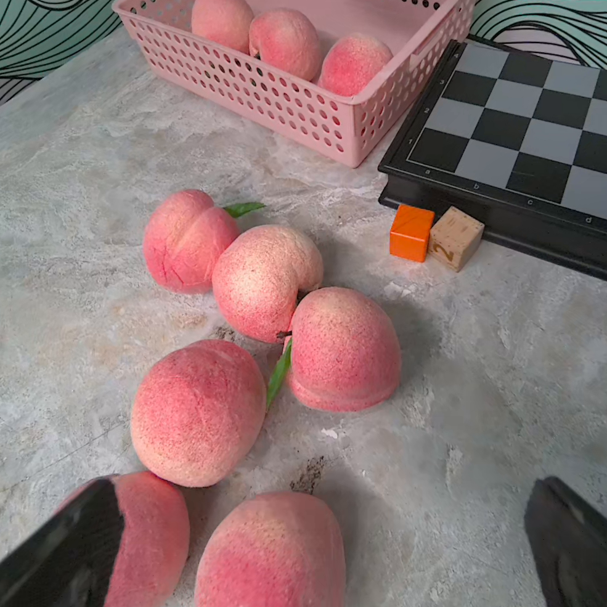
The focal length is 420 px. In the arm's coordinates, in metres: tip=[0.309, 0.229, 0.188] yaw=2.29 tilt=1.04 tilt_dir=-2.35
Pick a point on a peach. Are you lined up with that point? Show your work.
Peach: pixel (270, 582)
Going straight down, the gripper lands at: (355, 531)
Offset right in the image ≈ -0.038 m
Offset up in the image ≈ -0.020 m
Image right, in the arm's axes = (cos(yaw), sin(yaw)) = (cos(2.29), sin(2.29)) = (-0.659, 0.752)
Image up, in the arm's axes = (-sin(yaw), cos(yaw)) = (-0.752, -0.659)
Move = offset right × image right + offset up × image up = -0.038 × (-0.659, 0.752) + (-0.020) × (-0.752, -0.659) = (0.040, -0.015) m
Target = tip + move = (0.309, 0.229) + (0.040, -0.015) = (0.349, 0.214) m
Length of the move = √(0.040² + (-0.015)²) = 0.043 m
Lined up (within 0.02 m)? 0.043 ≥ 0.02, so no
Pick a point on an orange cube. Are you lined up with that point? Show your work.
Orange cube: pixel (413, 220)
Going straight down, the gripper lands at: (355, 531)
Offset right in the image ≈ 0.055 m
Offset up in the image ≈ 0.195 m
Image right, in the arm's axes = (cos(yaw), sin(yaw)) = (cos(2.29), sin(2.29)) = (-0.659, 0.752)
Image up, in the arm's axes = (-sin(yaw), cos(yaw)) = (-0.752, -0.659)
Move = offset right × image right + offset up × image up = 0.055 × (-0.659, 0.752) + 0.195 × (-0.752, -0.659) = (-0.183, -0.087) m
Target = tip + move = (0.309, 0.229) + (-0.183, -0.087) = (0.126, 0.142) m
Length of the move = √((-0.183)² + (-0.087)²) = 0.203 m
Lined up (within 0.02 m)? 0.203 ≥ 0.02, so no
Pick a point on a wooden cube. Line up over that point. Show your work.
Wooden cube: pixel (455, 238)
Going straight down, the gripper lands at: (355, 531)
Offset right in the image ≈ 0.083 m
Offset up in the image ≈ 0.176 m
Image right, in the arm's axes = (cos(yaw), sin(yaw)) = (cos(2.29), sin(2.29)) = (-0.659, 0.752)
Image up, in the arm's axes = (-sin(yaw), cos(yaw)) = (-0.752, -0.659)
Move = offset right × image right + offset up × image up = 0.083 × (-0.659, 0.752) + 0.176 × (-0.752, -0.659) = (-0.187, -0.054) m
Target = tip + move = (0.309, 0.229) + (-0.187, -0.054) = (0.122, 0.175) m
Length of the move = √((-0.187)² + (-0.054)²) = 0.195 m
Lined up before the move (within 0.02 m)? 0.195 ≥ 0.02, so no
